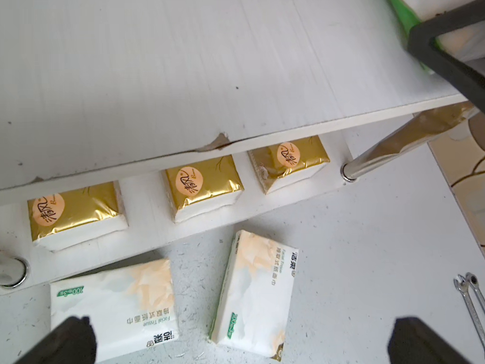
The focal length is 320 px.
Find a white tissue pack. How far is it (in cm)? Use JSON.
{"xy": [255, 295], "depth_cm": 40.5}
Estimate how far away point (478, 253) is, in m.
0.597
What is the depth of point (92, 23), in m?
0.148
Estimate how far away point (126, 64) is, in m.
0.146
